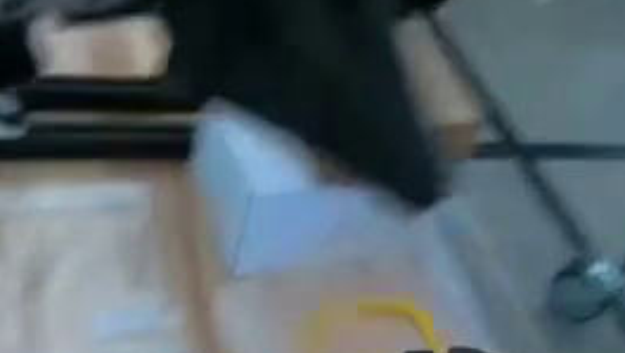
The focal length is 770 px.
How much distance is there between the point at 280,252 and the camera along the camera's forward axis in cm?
51.1

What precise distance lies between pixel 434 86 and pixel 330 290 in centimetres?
15.3

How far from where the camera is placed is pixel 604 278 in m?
1.529

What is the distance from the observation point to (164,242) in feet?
1.699

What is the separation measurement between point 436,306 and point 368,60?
14.48 inches

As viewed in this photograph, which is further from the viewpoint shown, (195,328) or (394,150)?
(195,328)

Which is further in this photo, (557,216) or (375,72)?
(557,216)

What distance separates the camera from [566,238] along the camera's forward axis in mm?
1829

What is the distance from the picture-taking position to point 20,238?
19.39 inches

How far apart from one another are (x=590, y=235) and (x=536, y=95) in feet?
2.027

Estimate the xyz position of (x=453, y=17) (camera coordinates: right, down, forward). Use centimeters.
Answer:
(46.9, -51.9, 257.2)

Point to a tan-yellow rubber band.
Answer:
(382, 330)

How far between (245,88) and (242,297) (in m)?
0.309

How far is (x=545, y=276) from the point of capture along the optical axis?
5.572ft

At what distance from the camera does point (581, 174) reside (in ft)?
6.772

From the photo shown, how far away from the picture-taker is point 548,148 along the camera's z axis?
6.954 ft

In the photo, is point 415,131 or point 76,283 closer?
point 415,131

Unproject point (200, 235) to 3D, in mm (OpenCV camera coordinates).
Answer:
(-76, 41, 530)
